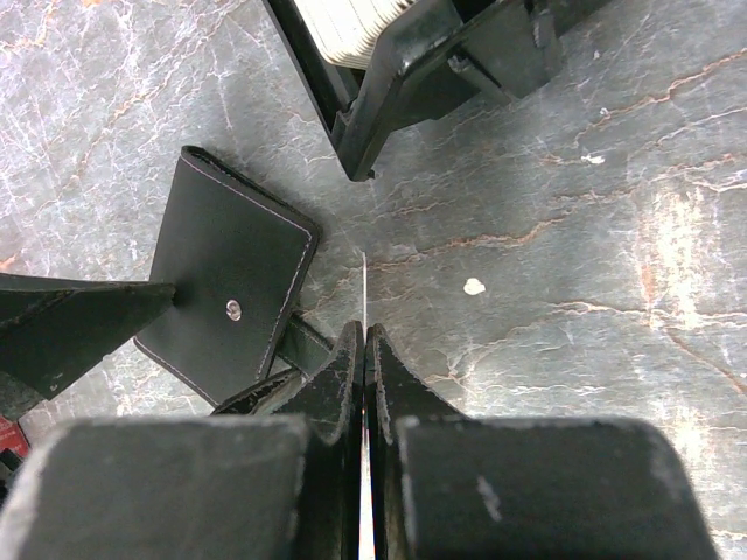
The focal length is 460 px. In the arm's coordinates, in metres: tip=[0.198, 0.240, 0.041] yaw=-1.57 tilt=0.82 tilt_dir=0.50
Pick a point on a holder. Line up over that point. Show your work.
Holder: pixel (403, 70)
Where the gripper would land: (401, 313)
Gap right in the image ≈ 0.032 m
Gap up in the image ≈ 0.067 m
Image right, in the arm's axes = (cos(yaw), sin(yaw)) = (cos(-1.57), sin(-1.57)) = (0.001, -1.000)
Image up, in the arm's axes = (-sin(yaw), cos(yaw)) = (1.000, 0.001)
Move = gap right × image right + gap up × image up = 0.032 × (0.001, -1.000) + 0.067 × (1.000, 0.001) = (0.067, -0.032) m
New position = tip + move = (0.198, 0.240) + (0.067, -0.032) = (0.265, 0.208) m
Distance to move = √(0.067² + (-0.032)²) = 0.074 m
Lined up already (within 0.02 m)? 0.074 ≥ 0.02, so no
